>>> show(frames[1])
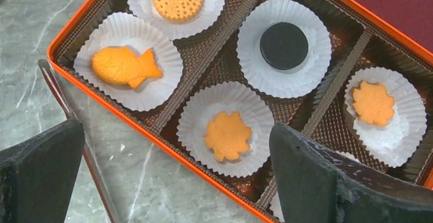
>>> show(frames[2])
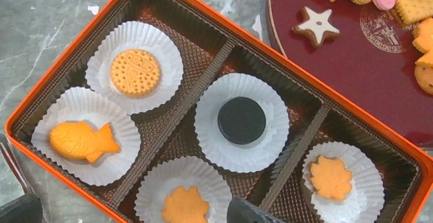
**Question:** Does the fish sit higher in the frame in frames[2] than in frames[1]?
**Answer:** No.

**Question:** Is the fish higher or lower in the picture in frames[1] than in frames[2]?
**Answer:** Higher.

